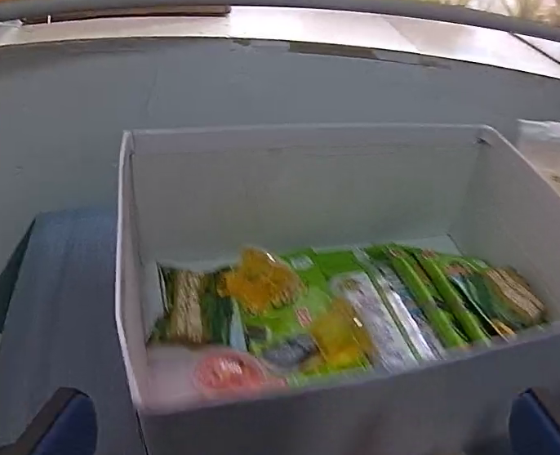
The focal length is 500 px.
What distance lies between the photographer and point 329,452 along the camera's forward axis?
0.227m

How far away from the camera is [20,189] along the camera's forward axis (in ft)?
1.699

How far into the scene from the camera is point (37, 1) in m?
0.364

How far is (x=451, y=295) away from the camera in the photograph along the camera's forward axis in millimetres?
341

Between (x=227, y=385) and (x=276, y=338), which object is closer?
(x=227, y=385)

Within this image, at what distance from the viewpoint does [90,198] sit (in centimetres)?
53.9

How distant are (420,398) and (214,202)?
0.213 metres

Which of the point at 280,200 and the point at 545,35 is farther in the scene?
the point at 545,35

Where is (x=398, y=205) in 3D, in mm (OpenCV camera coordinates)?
(100, -19, 415)

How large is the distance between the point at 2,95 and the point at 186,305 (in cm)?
31.9

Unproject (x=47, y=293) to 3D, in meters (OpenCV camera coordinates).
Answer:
(-0.181, 0.050, 0.358)

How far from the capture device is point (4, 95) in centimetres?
45.2

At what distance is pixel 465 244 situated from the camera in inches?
17.07

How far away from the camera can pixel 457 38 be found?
0.574 metres

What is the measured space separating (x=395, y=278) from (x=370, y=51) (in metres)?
0.249

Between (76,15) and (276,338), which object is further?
(76,15)

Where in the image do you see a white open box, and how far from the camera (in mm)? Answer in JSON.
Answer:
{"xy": [317, 433], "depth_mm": 209}

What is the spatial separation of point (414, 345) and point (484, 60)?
14.46 inches
